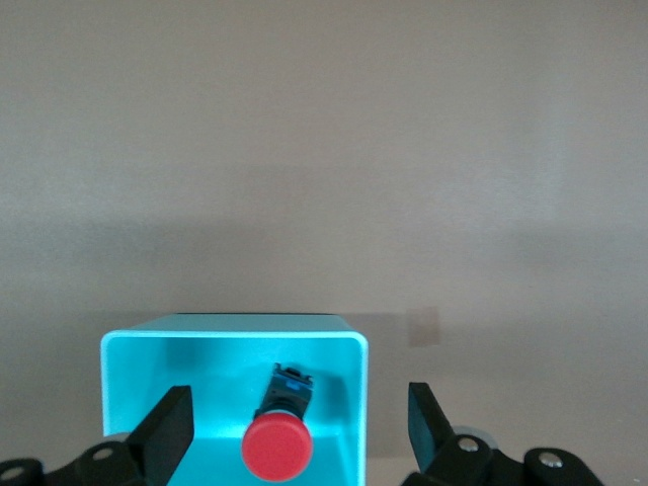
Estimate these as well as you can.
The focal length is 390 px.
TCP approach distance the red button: 3.9 centimeters.
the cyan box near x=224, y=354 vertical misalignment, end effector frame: Down 2.5 centimeters.
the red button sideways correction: Left 1.6 centimeters.
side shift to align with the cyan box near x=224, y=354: Left 6.4 centimeters.
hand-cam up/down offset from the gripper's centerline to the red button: Down 4.4 centimeters.
